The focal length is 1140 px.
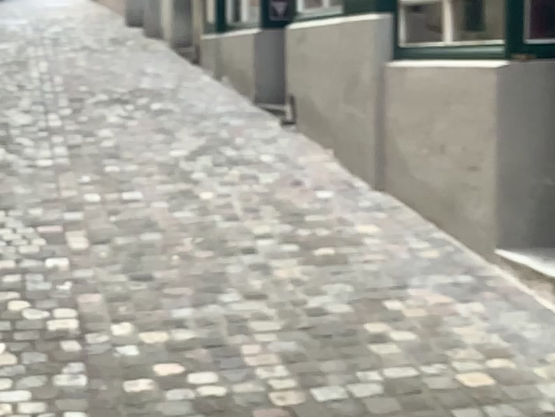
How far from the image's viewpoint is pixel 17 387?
10.8 feet

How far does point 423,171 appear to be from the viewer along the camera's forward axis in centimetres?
512

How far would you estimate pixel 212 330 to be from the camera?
379 centimetres

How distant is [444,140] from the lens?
485cm

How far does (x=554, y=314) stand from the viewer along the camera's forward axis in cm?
397

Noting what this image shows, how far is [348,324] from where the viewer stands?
3.84 metres
